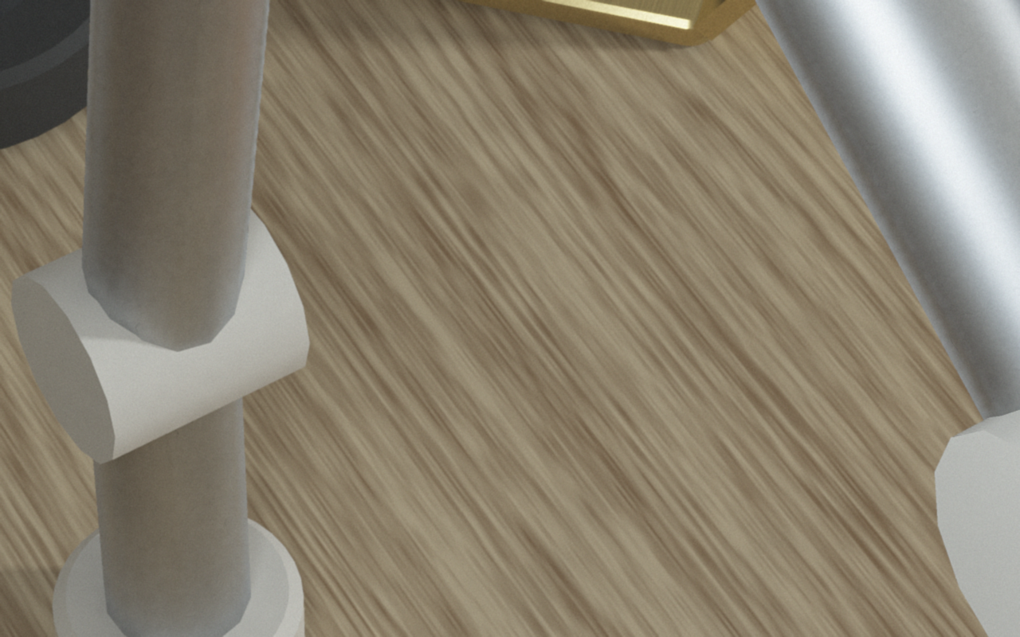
Q: Depth of the spot at pixel x=578, y=334 from the viewer in cm? Digits only.
A: 130.3
Q: How far is the spot at pixel x=578, y=334 from the spot at pixel x=940, y=419 in cm? Digits only.
A: 11.7
Q: how far between the spot at pixel x=262, y=259 and the spot at pixel x=896, y=223
I need it in cm. Digits only.
A: 40.1
Q: Is it more than 290 centimeters from the camera to the spot at pixel x=868, y=228?
A: Nope
Q: The spot at pixel x=155, y=106 closer than the spot at pixel x=185, y=600?
A: Yep
Q: Tell me which of the spot at pixel x=896, y=223 and the spot at pixel x=262, y=259 sits nearer to the lens.
A: spot at pixel x=896, y=223
